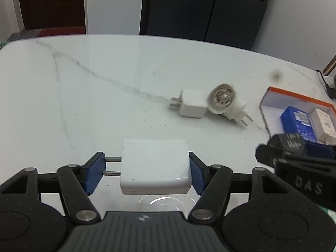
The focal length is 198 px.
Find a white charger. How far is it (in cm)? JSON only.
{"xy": [155, 168], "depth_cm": 12.7}
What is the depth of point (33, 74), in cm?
37.8
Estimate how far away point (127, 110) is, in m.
0.336
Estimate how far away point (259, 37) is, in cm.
129.0
